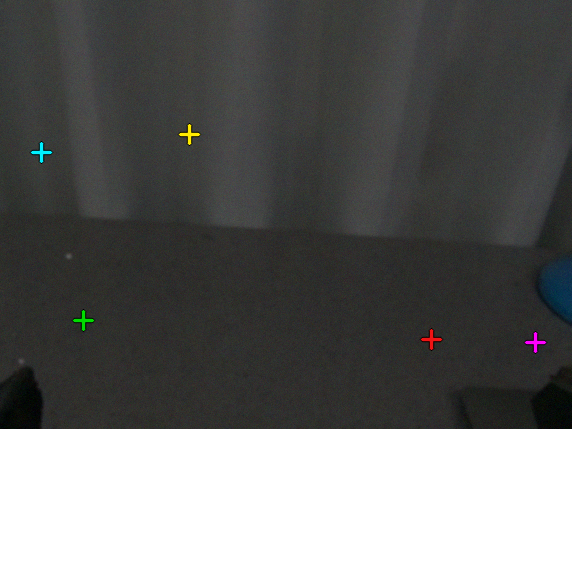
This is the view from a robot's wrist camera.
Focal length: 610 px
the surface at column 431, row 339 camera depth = 0.52 meters
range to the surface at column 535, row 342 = 0.53 meters
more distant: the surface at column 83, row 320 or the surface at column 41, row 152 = the surface at column 41, row 152
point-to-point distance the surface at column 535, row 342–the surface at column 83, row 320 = 0.38 meters
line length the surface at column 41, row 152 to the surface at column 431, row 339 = 0.45 meters
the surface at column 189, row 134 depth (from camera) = 0.63 meters
